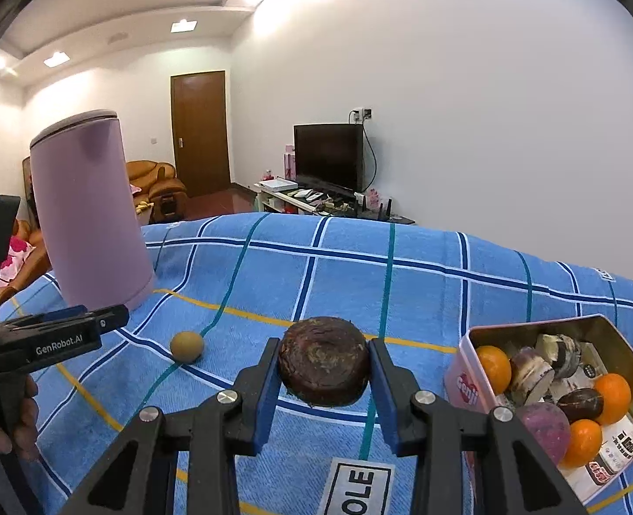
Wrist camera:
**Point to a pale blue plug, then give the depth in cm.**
I don't see any pale blue plug in this image.

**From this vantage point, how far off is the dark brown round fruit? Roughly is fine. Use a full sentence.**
From the lens, the dark brown round fruit is about 10 cm away.

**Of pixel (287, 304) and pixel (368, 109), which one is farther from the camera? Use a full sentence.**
For pixel (368, 109) versus pixel (287, 304), the deeper object is pixel (368, 109).

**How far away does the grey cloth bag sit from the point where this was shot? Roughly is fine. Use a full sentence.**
No grey cloth bag in view, so I can't say.

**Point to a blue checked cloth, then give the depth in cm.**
(407, 281), 25 cm

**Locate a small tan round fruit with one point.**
(187, 346)

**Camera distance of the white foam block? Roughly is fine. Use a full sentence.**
I don't see any white foam block in this image.

